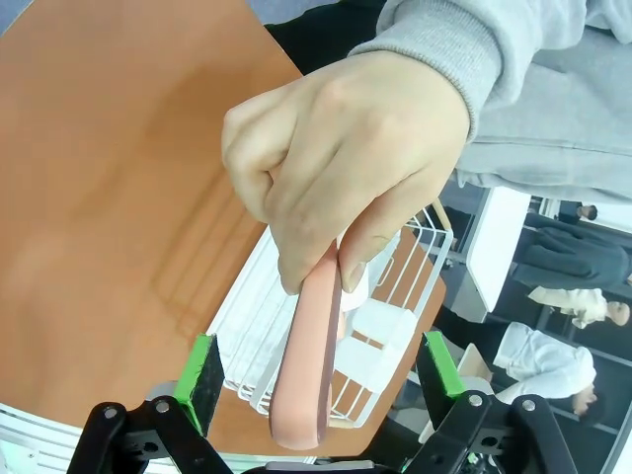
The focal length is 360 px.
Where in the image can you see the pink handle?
(308, 366)

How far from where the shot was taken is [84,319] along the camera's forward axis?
353 millimetres

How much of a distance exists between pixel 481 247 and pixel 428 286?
684 mm

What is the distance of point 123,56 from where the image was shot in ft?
1.05

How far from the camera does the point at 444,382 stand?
108 millimetres

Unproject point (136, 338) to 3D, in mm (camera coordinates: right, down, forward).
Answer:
(-227, 122, 409)

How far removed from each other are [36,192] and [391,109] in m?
0.35

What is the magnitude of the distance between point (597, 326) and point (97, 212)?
495.1 centimetres

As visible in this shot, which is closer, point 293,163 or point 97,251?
point 293,163

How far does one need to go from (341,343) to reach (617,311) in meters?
2.58

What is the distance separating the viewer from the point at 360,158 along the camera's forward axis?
149 millimetres

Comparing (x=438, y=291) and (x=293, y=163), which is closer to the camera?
(x=293, y=163)

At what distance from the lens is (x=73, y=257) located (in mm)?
333

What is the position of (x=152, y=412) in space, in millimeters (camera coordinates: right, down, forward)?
(-50, 52, 94)

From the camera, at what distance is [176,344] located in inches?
17.82

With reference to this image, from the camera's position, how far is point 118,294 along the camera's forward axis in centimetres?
38.3

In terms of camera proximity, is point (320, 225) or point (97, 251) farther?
point (97, 251)

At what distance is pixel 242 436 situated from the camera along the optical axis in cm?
58.0
